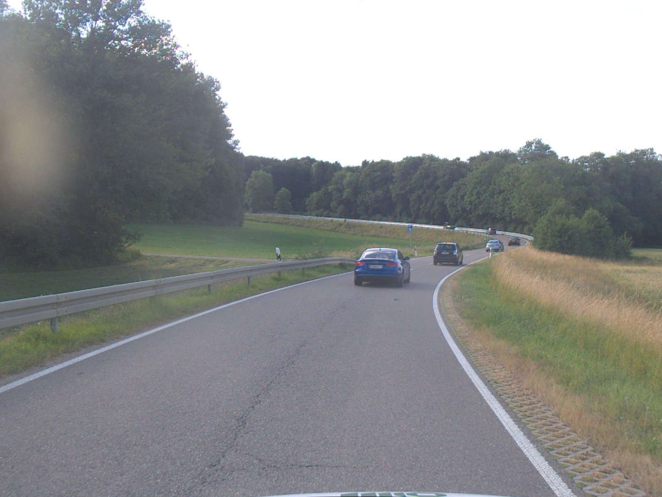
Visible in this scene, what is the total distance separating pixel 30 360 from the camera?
8102mm

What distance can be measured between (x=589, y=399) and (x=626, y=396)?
1.15 ft

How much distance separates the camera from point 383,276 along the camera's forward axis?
23.3 m

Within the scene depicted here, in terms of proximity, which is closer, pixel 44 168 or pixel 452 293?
pixel 452 293

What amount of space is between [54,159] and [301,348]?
122ft

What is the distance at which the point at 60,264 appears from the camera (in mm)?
43850

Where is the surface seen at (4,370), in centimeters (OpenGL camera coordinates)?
(-356, -128, -747)

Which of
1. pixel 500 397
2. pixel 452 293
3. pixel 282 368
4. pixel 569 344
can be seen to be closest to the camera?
pixel 500 397

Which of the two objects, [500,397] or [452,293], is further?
[452,293]

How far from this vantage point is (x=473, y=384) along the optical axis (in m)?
7.54

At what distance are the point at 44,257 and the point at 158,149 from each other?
9.98m

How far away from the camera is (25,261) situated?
4237 centimetres

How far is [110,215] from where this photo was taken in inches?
1676

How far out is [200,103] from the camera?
47403 millimetres

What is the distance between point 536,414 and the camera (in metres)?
6.26

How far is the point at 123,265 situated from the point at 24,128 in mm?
10604

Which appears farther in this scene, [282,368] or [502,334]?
[502,334]

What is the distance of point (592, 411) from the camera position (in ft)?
20.4

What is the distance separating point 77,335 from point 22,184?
3478 cm

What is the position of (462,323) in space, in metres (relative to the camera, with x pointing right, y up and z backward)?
(2.72, -1.48, -13.73)

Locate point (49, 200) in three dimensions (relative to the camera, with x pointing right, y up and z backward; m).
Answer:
(-16.98, 2.77, -41.13)

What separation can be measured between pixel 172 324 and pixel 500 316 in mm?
6687

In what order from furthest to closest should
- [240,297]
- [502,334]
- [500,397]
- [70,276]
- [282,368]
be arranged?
[70,276] > [240,297] > [502,334] > [282,368] > [500,397]
